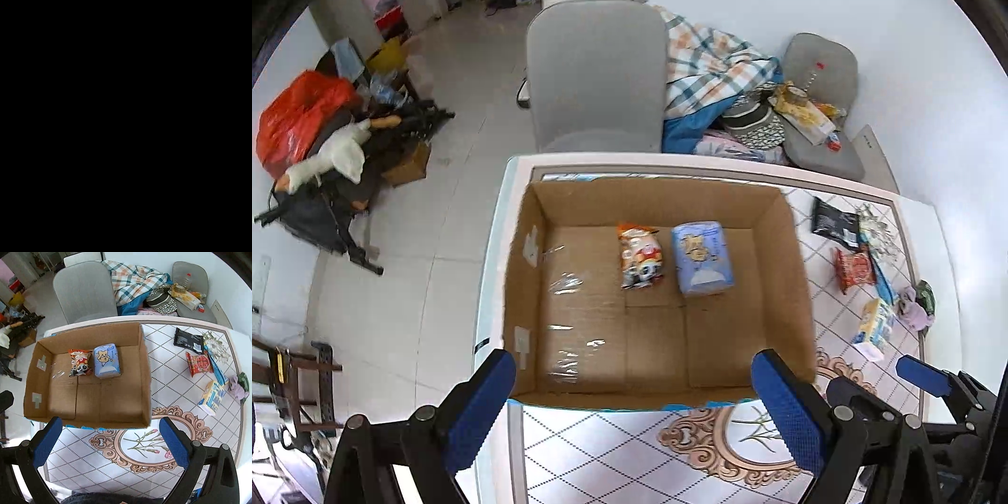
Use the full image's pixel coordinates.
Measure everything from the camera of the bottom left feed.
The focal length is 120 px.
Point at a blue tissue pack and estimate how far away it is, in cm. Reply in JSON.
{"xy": [107, 360], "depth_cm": 33.6}
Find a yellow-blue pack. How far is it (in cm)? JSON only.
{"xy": [212, 396], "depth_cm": 25.1}
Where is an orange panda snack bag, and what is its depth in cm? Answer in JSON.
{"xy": [80, 365], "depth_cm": 34.2}
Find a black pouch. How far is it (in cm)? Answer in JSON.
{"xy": [189, 340], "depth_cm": 32.7}
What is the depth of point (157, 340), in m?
0.368
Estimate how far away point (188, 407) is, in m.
0.304
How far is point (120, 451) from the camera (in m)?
0.313
